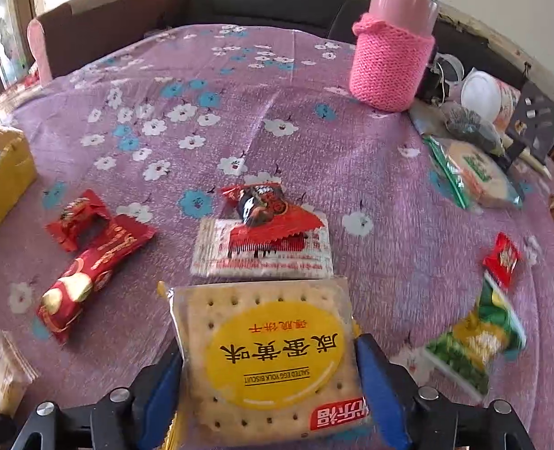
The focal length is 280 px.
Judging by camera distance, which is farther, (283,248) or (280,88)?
(280,88)

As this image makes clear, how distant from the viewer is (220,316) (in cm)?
10.3

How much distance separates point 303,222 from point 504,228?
190 millimetres

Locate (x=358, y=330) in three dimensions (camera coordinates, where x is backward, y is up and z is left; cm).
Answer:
(-11.2, -4.5, -3.6)

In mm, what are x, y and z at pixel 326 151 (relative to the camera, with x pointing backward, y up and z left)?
(-208, 57, -37)

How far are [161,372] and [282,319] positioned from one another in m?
0.051

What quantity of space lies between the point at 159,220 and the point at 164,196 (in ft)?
0.063

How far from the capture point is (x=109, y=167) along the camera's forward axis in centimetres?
18.5

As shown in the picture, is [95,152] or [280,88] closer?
[95,152]

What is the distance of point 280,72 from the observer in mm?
318

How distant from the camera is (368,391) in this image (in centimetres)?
8.5

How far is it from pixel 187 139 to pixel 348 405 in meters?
0.205

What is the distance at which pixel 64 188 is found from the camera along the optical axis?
0.563 ft

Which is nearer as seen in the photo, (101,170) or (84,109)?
(101,170)

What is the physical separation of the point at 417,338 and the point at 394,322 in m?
0.017

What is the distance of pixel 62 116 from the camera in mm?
232

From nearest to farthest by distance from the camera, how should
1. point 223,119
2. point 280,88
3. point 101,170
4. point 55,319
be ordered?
1. point 55,319
2. point 101,170
3. point 223,119
4. point 280,88

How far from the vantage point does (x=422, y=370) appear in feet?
0.382

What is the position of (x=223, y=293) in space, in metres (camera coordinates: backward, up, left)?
(-0.109, -0.027, 0.022)

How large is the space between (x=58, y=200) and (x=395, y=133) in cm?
29.5

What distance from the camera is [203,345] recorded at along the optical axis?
96 mm

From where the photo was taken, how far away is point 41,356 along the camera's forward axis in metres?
0.098

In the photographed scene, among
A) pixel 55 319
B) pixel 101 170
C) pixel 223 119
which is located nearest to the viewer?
pixel 55 319
